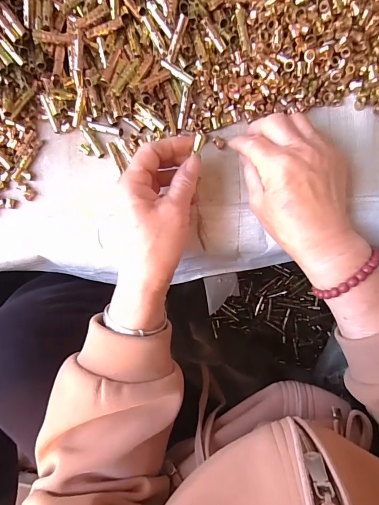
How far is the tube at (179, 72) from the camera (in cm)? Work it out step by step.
Opposite edges: (160, 60), (192, 83)
Real size ≈ 3.8 cm
Size in the image = √((192 - 160)² + (83 - 60)²) = 39 px
Focal length ≈ 340 px
Depth = focal length × real size / size in the image = 340 × 3.8 / 39 = 33.1 cm
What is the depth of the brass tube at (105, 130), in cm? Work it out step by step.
Opposite edges: (87, 125), (123, 133)
Real size ≈ 3.7 cm
Size in the image = √((123 - 87)² + (133 - 125)²) = 37 px
Depth = focal length × real size / size in the image = 340 × 3.7 / 37 = 34.0 cm
